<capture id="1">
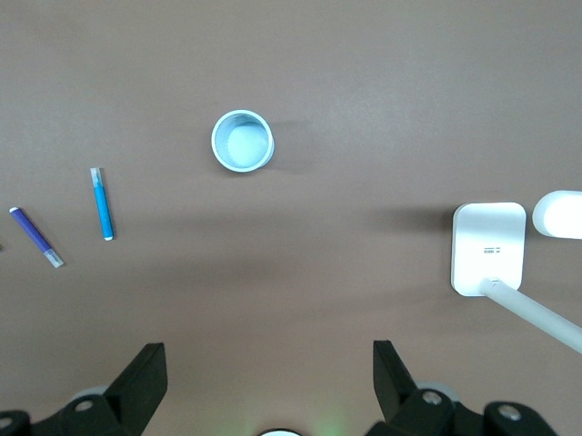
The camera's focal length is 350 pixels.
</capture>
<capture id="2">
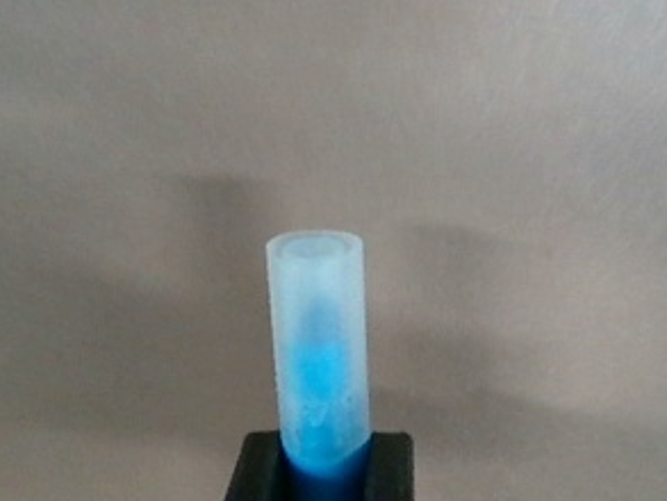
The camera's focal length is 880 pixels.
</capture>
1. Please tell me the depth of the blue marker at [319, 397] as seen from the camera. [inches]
5.6in
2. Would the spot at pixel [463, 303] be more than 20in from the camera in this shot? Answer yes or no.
No
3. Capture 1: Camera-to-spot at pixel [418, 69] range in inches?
22.8in
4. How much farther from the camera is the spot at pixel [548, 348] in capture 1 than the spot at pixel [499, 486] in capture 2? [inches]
18.2in
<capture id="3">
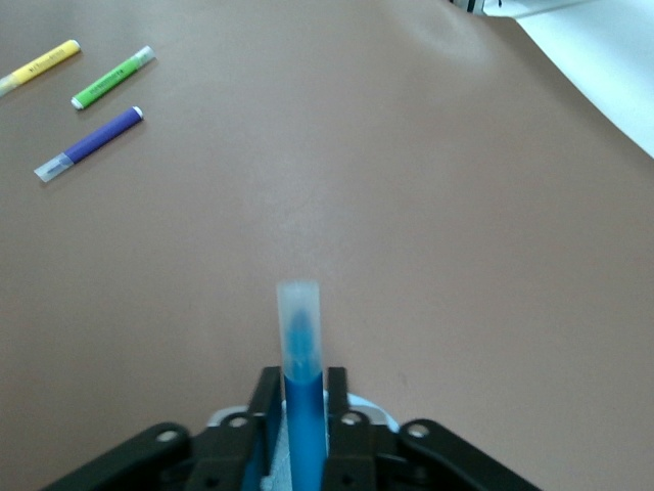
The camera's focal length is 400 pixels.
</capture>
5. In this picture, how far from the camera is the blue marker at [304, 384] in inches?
5.7in
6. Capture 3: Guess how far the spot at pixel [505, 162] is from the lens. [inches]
15.3in
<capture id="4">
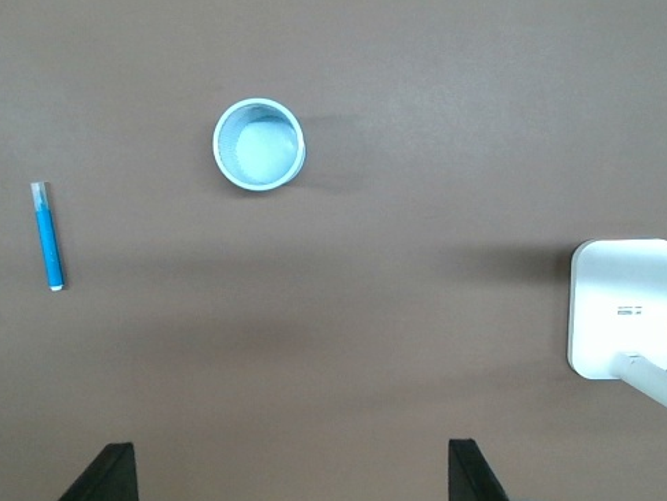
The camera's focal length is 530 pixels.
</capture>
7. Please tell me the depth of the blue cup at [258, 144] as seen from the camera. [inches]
23.9in
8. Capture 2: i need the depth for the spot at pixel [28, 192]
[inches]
7.3in
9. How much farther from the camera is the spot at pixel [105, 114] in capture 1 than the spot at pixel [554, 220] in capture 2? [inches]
16.9in
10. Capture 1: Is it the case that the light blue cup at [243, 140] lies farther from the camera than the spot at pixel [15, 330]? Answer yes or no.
No
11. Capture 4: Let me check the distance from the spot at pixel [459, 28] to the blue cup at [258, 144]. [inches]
10.2in
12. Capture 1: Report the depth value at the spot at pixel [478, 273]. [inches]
24.6in
